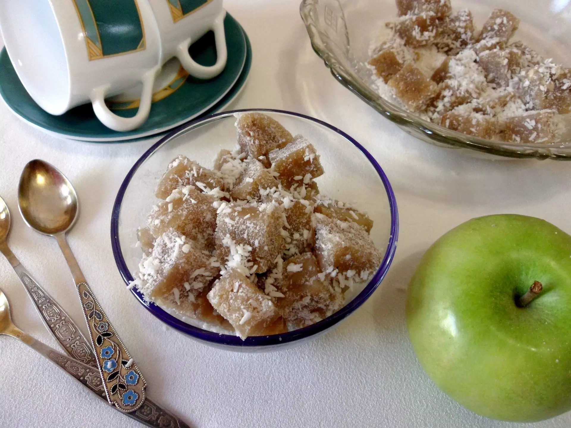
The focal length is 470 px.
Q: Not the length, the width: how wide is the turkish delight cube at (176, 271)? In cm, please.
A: 3.0 centimeters
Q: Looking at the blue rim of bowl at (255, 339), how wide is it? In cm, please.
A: 10.4 centimeters
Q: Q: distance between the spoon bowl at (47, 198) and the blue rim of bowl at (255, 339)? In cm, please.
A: 14.1 centimeters
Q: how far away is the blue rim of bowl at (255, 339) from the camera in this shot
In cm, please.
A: 16.4 centimeters
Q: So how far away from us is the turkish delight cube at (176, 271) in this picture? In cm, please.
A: 17.1 centimeters
